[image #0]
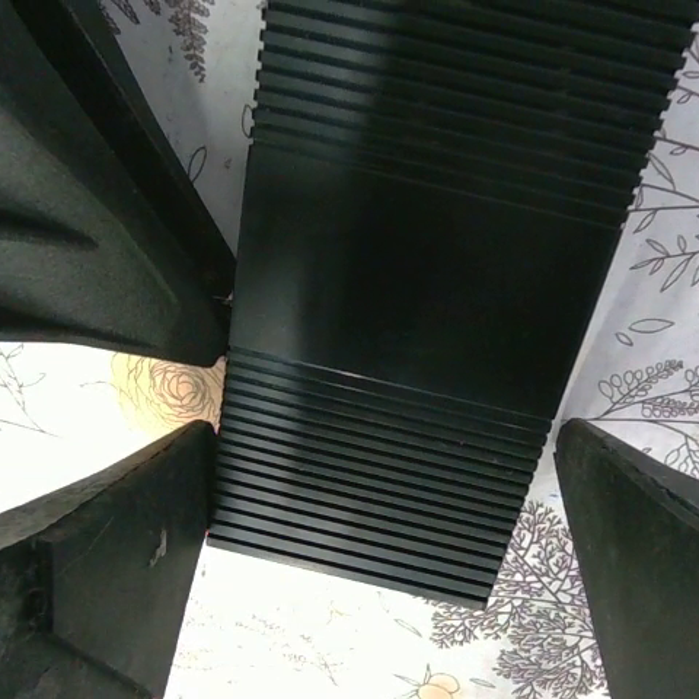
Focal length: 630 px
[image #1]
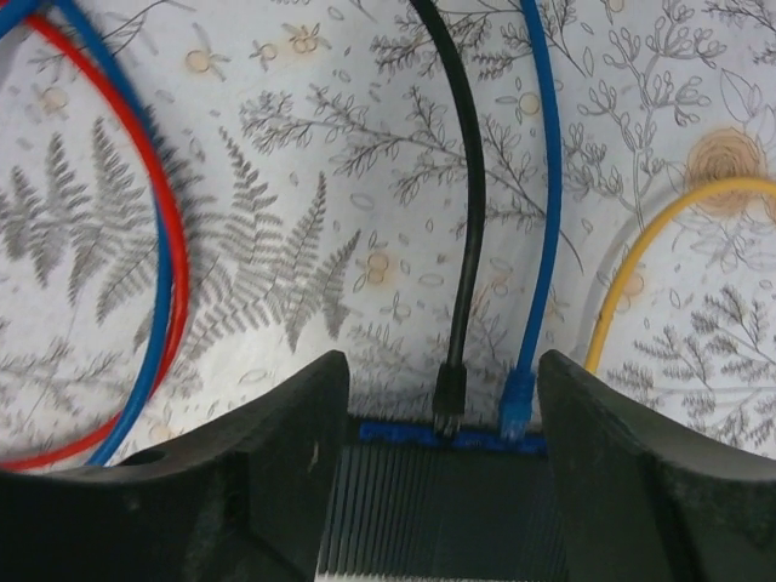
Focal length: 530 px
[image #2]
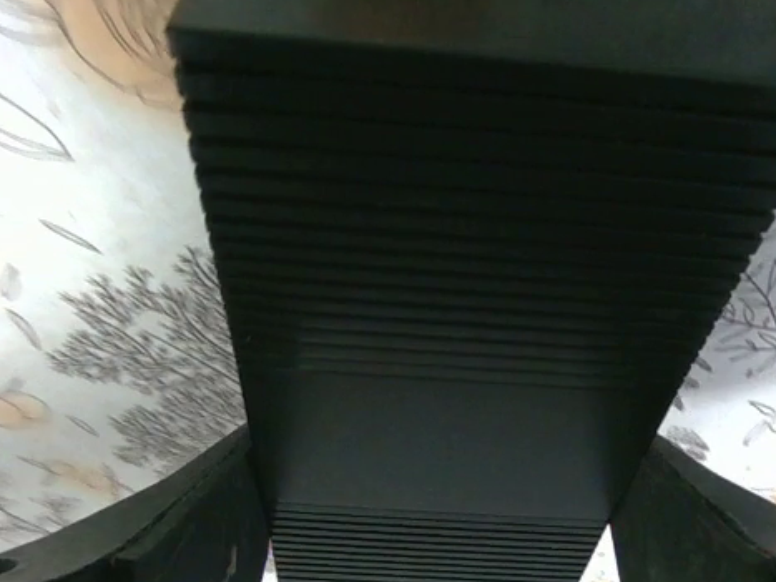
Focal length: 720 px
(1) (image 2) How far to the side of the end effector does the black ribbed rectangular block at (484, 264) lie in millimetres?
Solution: 6 mm to the right.
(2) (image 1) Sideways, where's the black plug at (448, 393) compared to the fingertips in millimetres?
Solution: 2 mm to the right.
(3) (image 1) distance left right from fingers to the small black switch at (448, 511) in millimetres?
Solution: 2 mm to the right.
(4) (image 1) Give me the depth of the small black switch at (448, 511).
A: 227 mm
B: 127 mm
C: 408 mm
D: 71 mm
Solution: A: 227 mm
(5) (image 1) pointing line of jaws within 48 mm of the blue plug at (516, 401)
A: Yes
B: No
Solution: B: No
